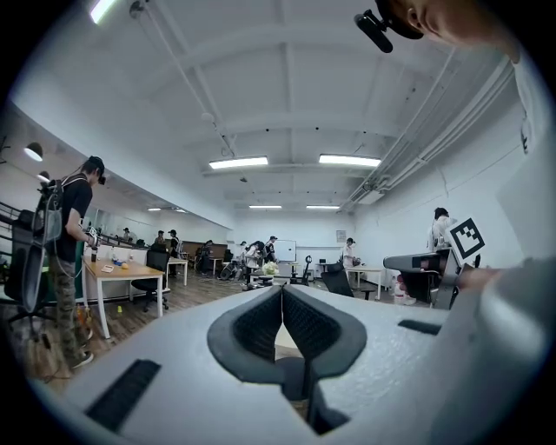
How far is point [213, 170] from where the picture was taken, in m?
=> roughly 3.791 metres
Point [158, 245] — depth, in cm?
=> roughly 210.9 centimetres
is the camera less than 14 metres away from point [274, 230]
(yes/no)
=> yes
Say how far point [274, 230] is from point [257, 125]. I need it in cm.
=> roughly 434.5 centimetres
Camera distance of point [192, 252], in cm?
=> roughly 586.8 centimetres
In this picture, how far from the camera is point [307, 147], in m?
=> roughly 3.001 metres
